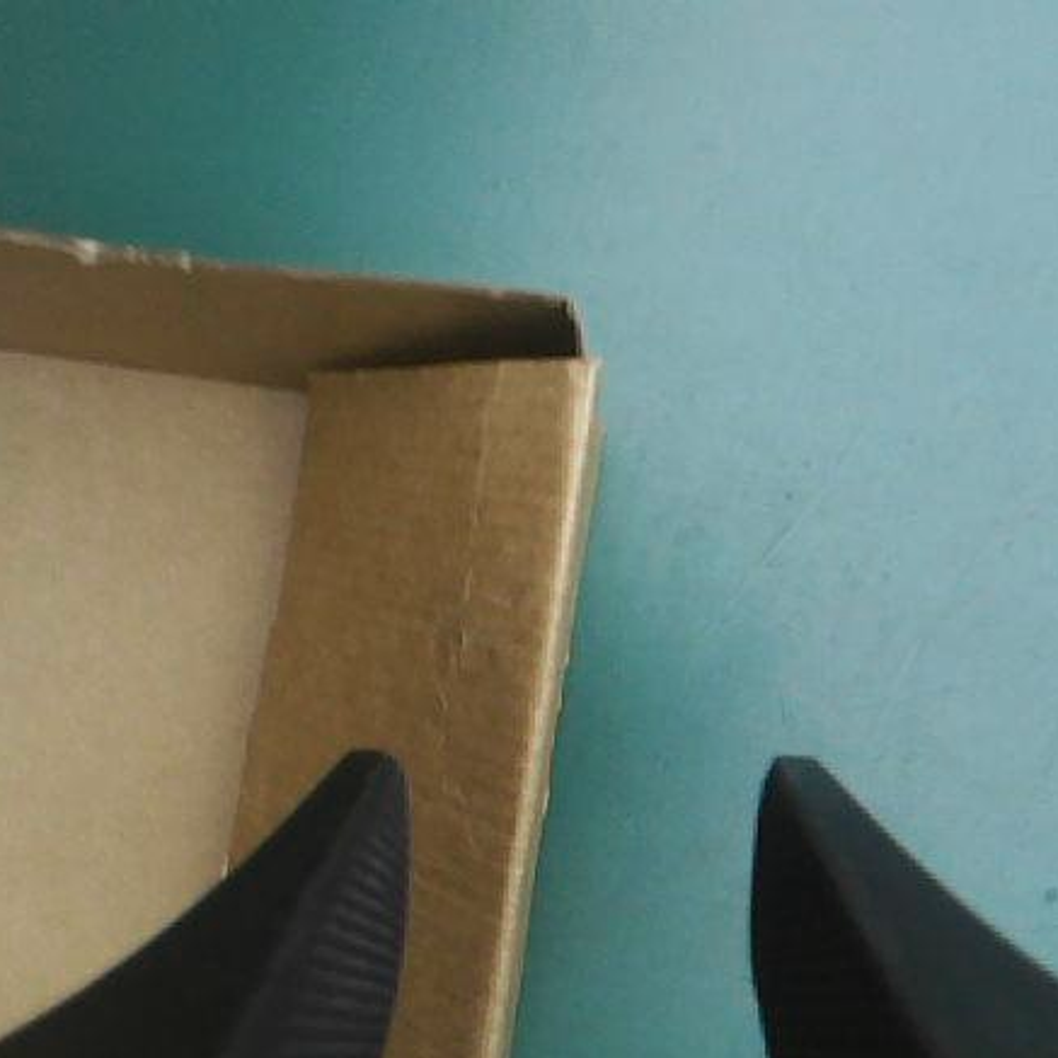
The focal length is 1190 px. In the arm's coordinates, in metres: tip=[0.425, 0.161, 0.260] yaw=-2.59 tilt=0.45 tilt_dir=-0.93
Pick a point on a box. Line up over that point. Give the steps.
Box: pixel (168, 531)
Where the gripper would land: (596, 712)
Gap right in the image ≈ -0.108 m
Gap up in the image ≈ 0.043 m
Image right, in the arm's axes = (cos(yaw), sin(yaw)) = (cos(-2.59), sin(-2.59)) = (-0.852, -0.524)
Image up, in the arm's axes = (-sin(yaw), cos(yaw)) = (0.524, -0.852)
Move = gap right × image right + gap up × image up = -0.108 × (-0.852, -0.524) + 0.043 × (0.524, -0.852) = (0.115, 0.020) m
Target = tip + move = (0.425, 0.161) + (0.115, 0.020) = (0.540, 0.181) m
Length of the move = √(0.115² + 0.020²) = 0.117 m
Lined up before the move (within 0.02 m)? 0.117 ≥ 0.02, so no
